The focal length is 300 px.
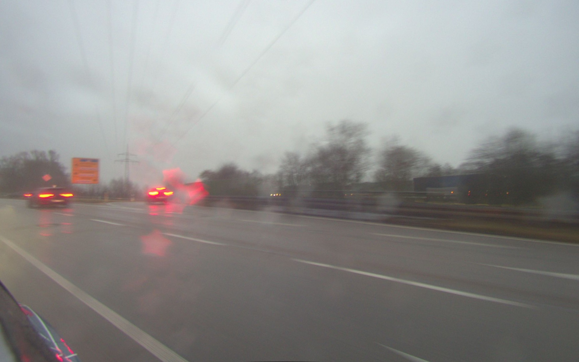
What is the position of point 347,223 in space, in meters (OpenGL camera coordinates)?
(2.33, -1.58, -11.15)

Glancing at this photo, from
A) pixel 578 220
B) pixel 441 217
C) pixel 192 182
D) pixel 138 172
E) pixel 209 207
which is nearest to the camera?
pixel 578 220

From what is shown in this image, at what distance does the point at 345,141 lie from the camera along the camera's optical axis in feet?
104

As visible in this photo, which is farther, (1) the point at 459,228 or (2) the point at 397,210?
(2) the point at 397,210

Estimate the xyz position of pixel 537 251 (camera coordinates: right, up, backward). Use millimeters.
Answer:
(6797, -1864, -8087)

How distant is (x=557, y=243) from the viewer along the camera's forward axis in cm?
744

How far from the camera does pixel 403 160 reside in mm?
32997

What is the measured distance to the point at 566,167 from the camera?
23.0 metres

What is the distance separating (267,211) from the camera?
650 inches

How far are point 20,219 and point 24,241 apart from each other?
737 centimetres

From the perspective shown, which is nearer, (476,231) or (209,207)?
(476,231)

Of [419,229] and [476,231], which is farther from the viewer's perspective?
[419,229]

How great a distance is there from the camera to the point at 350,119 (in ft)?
113

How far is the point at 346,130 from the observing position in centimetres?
3116

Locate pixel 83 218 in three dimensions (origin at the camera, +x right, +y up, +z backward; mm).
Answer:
(-9229, -1724, -13765)

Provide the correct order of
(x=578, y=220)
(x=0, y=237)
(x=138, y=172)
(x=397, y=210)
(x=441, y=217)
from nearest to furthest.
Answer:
(x=578, y=220)
(x=0, y=237)
(x=441, y=217)
(x=397, y=210)
(x=138, y=172)

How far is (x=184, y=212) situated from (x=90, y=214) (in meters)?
4.96

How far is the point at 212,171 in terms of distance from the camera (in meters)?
41.8

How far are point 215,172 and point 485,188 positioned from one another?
103ft

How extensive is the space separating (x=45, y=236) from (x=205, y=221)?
5.09m

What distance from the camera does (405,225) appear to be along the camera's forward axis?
1048 centimetres

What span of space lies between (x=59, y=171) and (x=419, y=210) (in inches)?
1405

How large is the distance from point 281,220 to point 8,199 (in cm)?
4775
